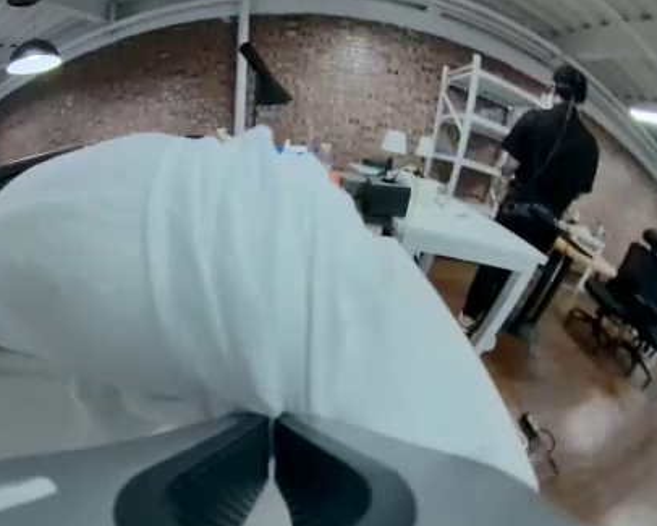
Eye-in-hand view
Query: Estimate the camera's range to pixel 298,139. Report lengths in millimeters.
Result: 2620 mm
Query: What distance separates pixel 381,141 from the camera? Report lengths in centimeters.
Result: 267.2 cm
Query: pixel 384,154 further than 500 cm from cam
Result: No
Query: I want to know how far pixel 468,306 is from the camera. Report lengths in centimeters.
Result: 157.6 cm
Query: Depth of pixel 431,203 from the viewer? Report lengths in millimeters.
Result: 1066 mm
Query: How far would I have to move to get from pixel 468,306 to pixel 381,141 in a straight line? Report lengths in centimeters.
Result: 197.6 cm
